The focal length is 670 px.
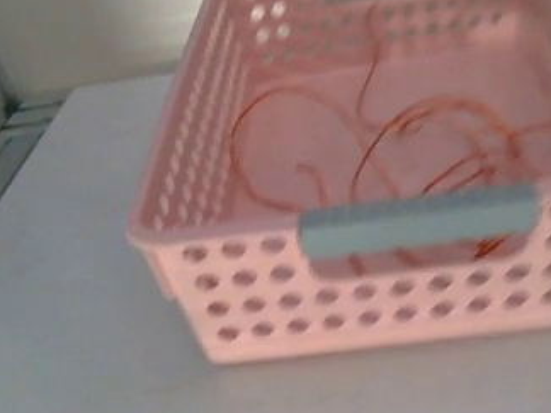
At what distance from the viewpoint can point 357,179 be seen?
14.82 inches

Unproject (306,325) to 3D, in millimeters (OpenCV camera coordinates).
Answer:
(13, 49, 270)

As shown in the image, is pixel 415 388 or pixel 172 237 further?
pixel 415 388

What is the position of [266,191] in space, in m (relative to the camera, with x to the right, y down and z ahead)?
(-0.005, -0.008, 0.389)

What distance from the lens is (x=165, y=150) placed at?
0.973ft

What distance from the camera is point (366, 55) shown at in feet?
1.57

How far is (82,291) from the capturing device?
360mm

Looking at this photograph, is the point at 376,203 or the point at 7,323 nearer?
the point at 376,203

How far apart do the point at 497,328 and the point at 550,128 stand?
0.16m

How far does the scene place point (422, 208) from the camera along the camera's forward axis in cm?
21.9

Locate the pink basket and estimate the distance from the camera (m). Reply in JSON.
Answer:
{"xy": [376, 293], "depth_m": 0.253}

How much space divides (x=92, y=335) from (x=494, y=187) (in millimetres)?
208

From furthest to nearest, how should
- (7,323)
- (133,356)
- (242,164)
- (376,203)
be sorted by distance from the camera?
(242,164)
(7,323)
(133,356)
(376,203)

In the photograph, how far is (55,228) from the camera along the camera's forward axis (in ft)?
1.36

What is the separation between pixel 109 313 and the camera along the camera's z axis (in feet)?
1.11

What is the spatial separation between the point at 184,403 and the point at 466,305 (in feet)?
0.41

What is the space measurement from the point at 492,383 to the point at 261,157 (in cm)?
21.4

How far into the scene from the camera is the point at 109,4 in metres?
0.57
